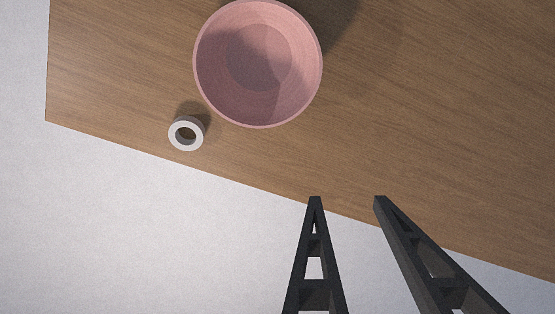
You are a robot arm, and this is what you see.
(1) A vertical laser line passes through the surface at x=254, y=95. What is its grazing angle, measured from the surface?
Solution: ~47 deg
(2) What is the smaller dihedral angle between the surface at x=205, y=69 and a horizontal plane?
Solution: ~64 deg
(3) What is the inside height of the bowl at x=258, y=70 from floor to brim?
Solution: ~5.4 centimetres
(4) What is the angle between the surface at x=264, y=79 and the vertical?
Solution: ~90 deg
